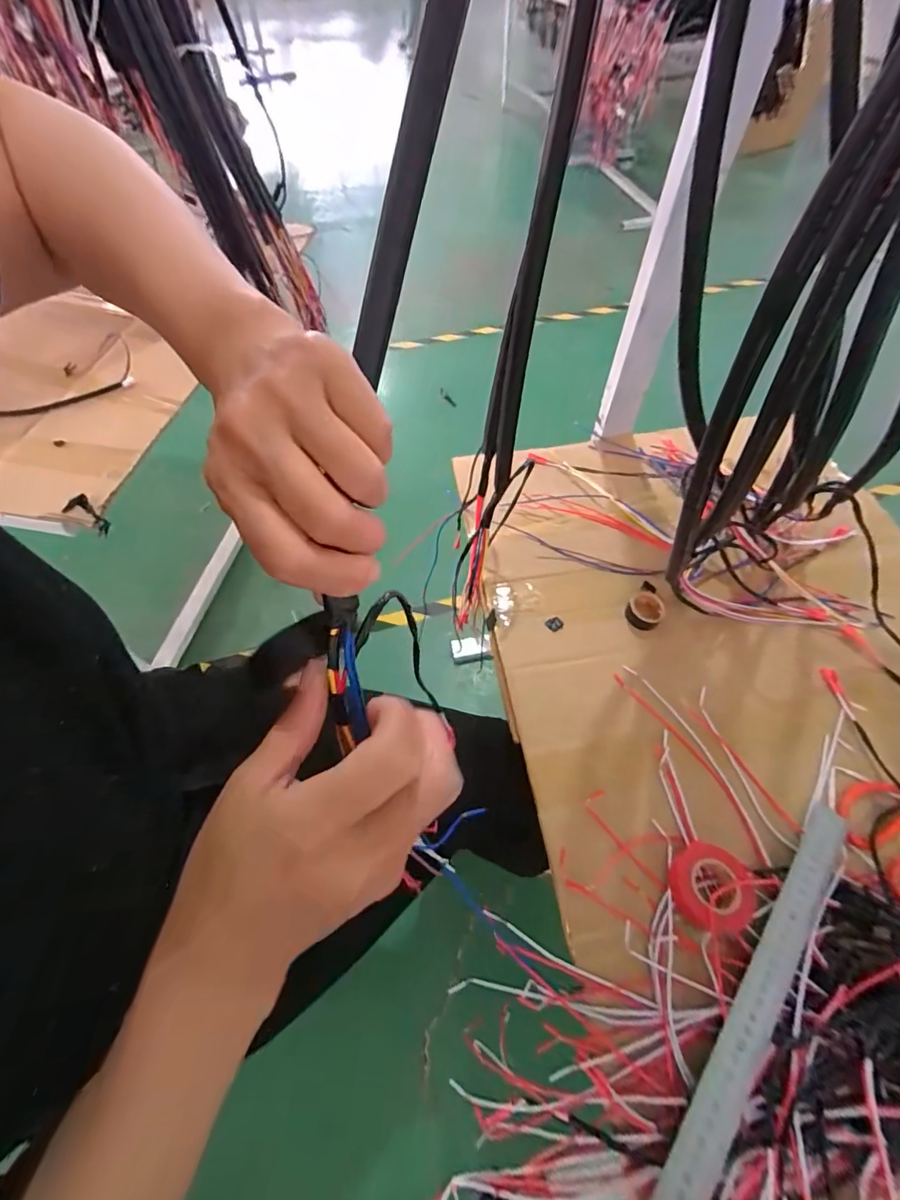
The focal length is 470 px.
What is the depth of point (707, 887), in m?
0.362
